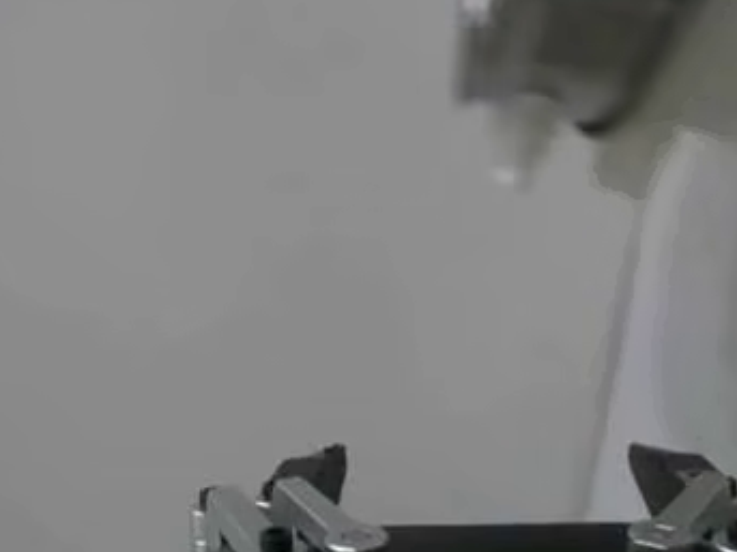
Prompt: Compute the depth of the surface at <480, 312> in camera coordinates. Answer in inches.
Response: Roughly 27.1in.

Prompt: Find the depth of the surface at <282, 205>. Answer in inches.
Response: Roughly 26.8in.

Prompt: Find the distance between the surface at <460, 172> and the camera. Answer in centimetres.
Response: Roughly 67.4cm.

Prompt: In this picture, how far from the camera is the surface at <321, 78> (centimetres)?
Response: Roughly 66.7cm.

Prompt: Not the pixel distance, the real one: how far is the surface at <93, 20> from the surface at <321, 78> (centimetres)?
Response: Roughly 20.7cm.

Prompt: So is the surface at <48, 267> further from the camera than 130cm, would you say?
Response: No.

